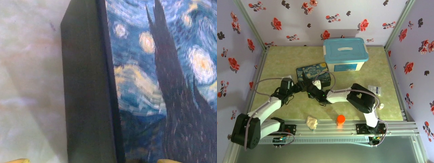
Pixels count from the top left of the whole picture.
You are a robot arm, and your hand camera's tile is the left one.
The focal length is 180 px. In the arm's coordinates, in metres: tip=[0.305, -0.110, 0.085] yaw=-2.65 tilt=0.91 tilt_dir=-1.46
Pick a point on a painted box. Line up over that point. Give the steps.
Painted box: at (162, 83)
Spot straight below the gripper: (58, 157)
Gap right in the image: about 0.042 m
Gap up in the image: about 0.044 m
Image right, in the arm's axes = (cos(yaw), sin(yaw)) = (cos(-2.65), sin(-2.65)) = (-0.882, -0.472)
Image up, in the arm's axes = (-sin(yaw), cos(yaw)) = (0.472, -0.882)
Move = gap right * image right + gap up * image up = 0.042 * (-0.882, -0.472) + 0.044 * (0.472, -0.882) = (-0.016, -0.059) m
Target = tip + move = (0.305, -0.110) + (-0.016, -0.059) = (0.289, -0.169) m
Length of the move = sqrt((-0.016)^2 + (-0.059)^2) = 0.061 m
Lined up before moving (within 0.02 m)? 0.061 >= 0.02, so no
